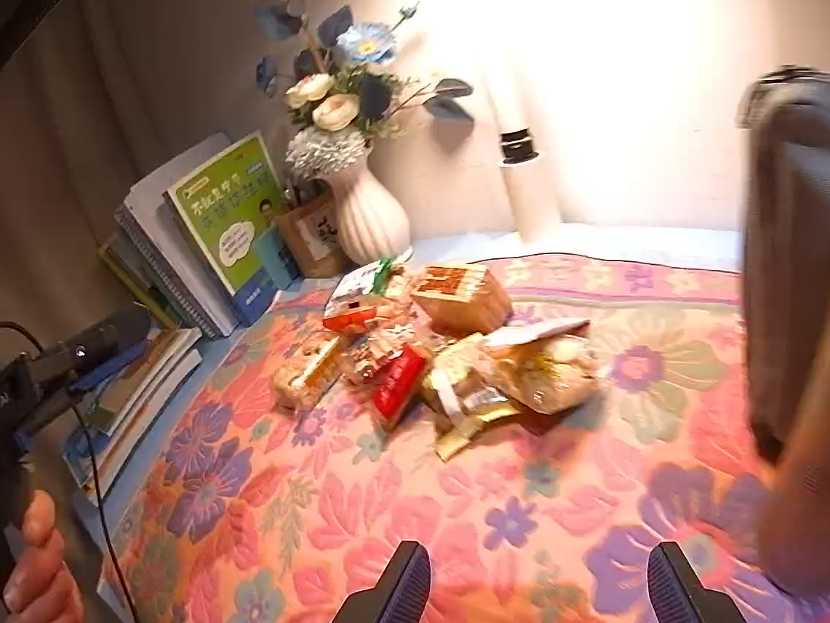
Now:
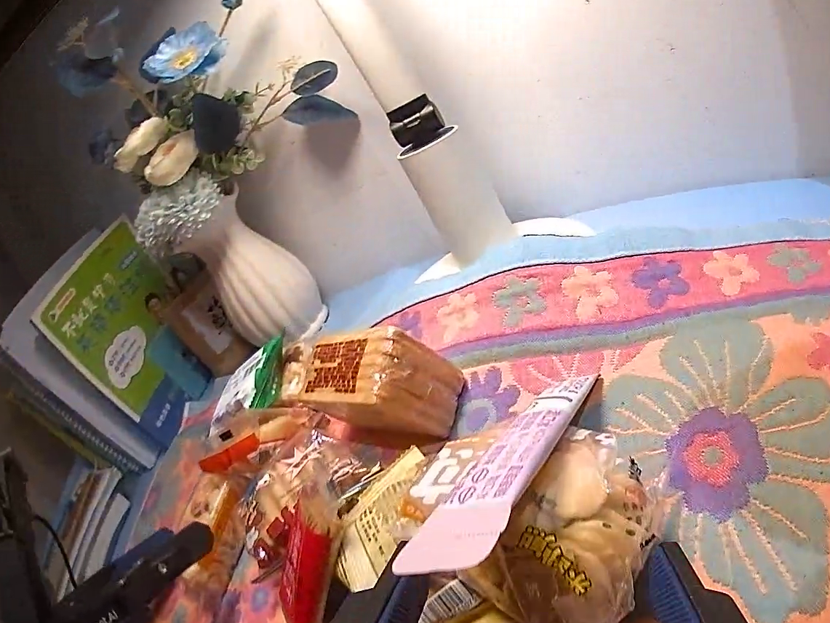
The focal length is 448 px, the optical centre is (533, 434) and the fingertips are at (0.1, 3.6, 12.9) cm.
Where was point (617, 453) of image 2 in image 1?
[587, 348]
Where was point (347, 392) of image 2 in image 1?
[449, 294]
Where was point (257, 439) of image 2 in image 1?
[375, 312]
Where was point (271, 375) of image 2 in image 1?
[383, 279]
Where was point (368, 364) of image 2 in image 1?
[466, 282]
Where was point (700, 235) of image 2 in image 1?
[673, 257]
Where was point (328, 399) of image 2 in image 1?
[435, 296]
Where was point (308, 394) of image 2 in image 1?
[420, 292]
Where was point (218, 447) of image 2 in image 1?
[344, 312]
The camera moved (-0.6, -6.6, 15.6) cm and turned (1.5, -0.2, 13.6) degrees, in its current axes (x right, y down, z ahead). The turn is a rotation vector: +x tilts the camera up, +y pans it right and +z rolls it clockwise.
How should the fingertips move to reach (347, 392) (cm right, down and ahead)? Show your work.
Match in image 1: (449, 294)
Lens distortion: small
Without the rotation = (449, 294) rotated by (-1.5, 0.2, -13.6) degrees = (422, 330)
Parallax in x = 422 - 347 = 75 px
Pixels from centre = 422 - 533 = -111 px
Depth = (focal length * move right - pixels from centre * move ahead) / parallax = (448 * (-0.6) - (-111) * 15.6) / 75 = (-268.8 - (-1731.6)) / 75 = 1462.8 / 75 = 19.5 cm
Right of the camera: about -8.7 cm
Down from the camera: about -2.0 cm
From the fingertips = (right, down, depth) - fingertips = (-8.7, -2.0, 19.5) - (0.1, 3.6, 12.9) = (-8.8, -5.6, 6.6) cm
Would the fingertips close on that exact spot? no
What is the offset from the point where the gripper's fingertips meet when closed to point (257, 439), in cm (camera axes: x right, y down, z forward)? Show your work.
Match in image 1: (375, 312)
Lens distortion: too large to triangulate
Estimated depth: about 21.3 cm
Right of the camera: about -15.2 cm
Down from the camera: about 0.2 cm
From the fingertips = (right, down, depth) - fingertips = (-15.2, 0.2, 21.3) - (0.1, 3.6, 12.9) = (-15.3, -3.4, 8.4) cm
Would the fingertips close on that exact spot? no
